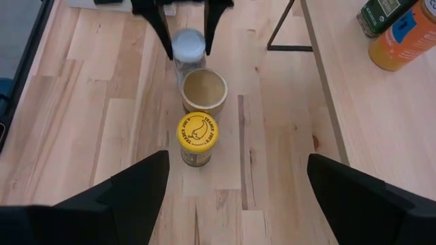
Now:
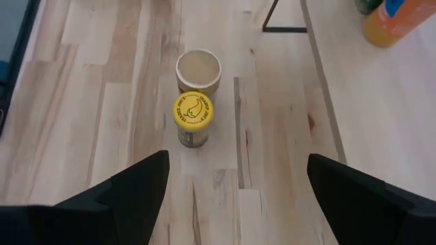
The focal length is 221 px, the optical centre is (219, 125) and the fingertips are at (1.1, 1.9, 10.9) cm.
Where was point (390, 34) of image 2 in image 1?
[397, 58]
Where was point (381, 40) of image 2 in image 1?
[388, 64]
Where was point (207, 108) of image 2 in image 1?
[212, 129]
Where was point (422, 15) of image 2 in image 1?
[429, 42]
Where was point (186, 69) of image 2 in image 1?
[191, 89]
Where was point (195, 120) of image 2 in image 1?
[200, 141]
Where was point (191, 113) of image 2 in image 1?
[196, 135]
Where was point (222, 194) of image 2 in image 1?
[225, 216]
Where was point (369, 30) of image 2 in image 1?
[376, 54]
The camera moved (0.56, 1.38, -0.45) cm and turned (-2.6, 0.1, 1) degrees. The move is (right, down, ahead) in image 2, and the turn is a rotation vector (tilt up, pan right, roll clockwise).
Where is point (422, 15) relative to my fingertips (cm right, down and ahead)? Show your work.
In image 1: (429, 42)
Lens distortion: small
Corrected for the turn = (429, 42) rotated by (2.6, -0.1, -1) degrees = (431, 27)
Disparity in y = 27 - 15 = 12 px
Pixels from centre = 27 - 125 = -98 px
Depth = (focal length × move down - pixels from centre × move ahead) / disparity = (221 × 1.38 - (-98) × (-0.45)) / 12 = (304.98 - 44.1) / 12 = 260.88 / 12 = 21.7 cm
Right of the camera = (x - centre x) × depth / focal length = (422 - 219) × 21.7 / 221 = 19.9 cm
Down from the camera = (y - centre y) × depth / focal length = (15 - 125) × 21.7 / 221 = -10.8 cm
Offset = (right, down, depth) - fingertips = (19.9, -10.8, 21.7) - (1.1, 1.9, 10.9) = (18.8, -12.7, 10.8) cm
Between the fingers? no
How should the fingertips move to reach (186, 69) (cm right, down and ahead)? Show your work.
In image 1: (191, 89)
Lens distortion: small
Corrected for the turn = (191, 89) rotated by (2.6, -0.1, -1) degrees = (190, 79)
Disparity in y = 79 - 69 = 10 px
Pixels from centre = 79 - 125 = -46 px
Depth = (focal length × move down - pixels from centre × move ahead) / disparity = (221 × 1.38 - (-46) × (-0.45)) / 10 = (304.98 - 20.7) / 10 = 284.28 / 10 = 28.4 cm
Right of the camera = (x - centre x) × depth / focal length = (186 - 219) × 28.4 / 221 = -4.2 cm
Down from the camera = (y - centre y) × depth / focal length = (69 - 125) × 28.4 / 221 = -7.2 cm
Offset = (right, down, depth) - fingertips = (-4.2, -7.2, 28.4) - (1.1, 1.9, 10.9) = (-5.3, -9.1, 17.5) cm
Between the fingers? no
